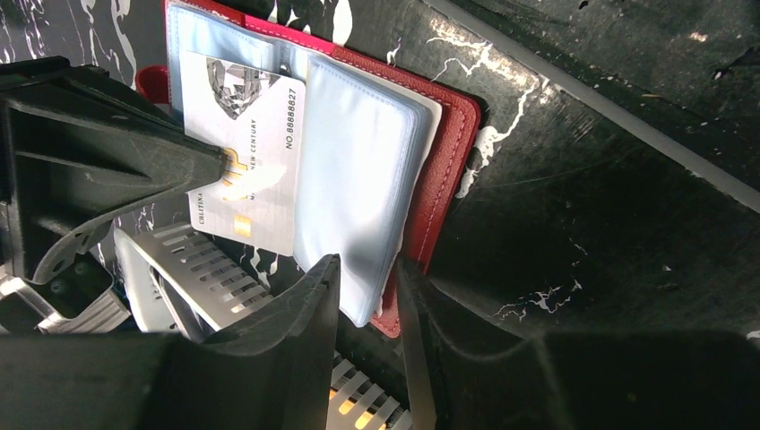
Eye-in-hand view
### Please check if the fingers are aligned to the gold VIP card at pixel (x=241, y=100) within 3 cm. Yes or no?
no

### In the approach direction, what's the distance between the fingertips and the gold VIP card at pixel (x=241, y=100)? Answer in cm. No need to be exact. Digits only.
5

